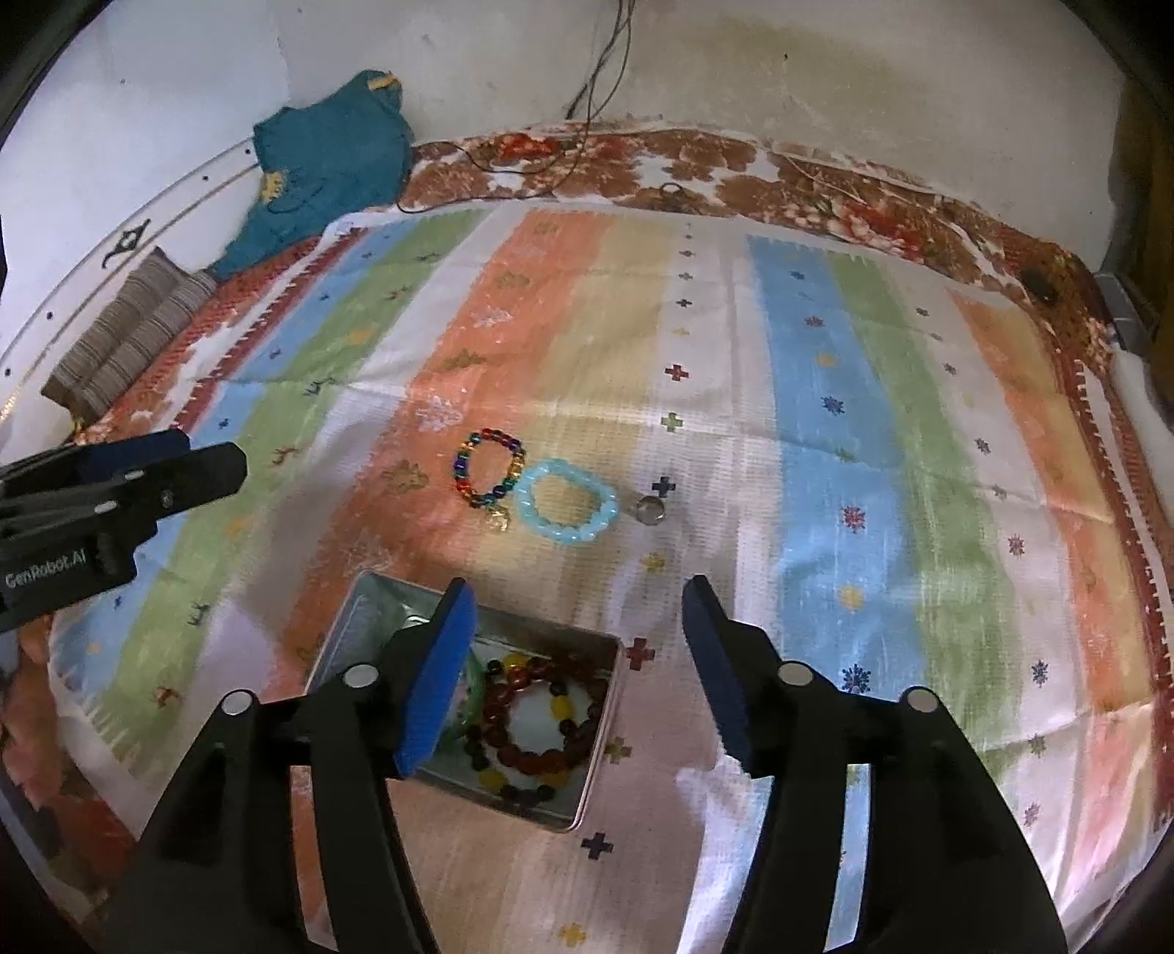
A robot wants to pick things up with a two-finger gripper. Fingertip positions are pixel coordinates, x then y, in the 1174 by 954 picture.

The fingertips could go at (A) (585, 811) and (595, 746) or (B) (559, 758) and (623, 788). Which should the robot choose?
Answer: B

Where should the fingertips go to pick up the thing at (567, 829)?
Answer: [[560, 761], [620, 795]]

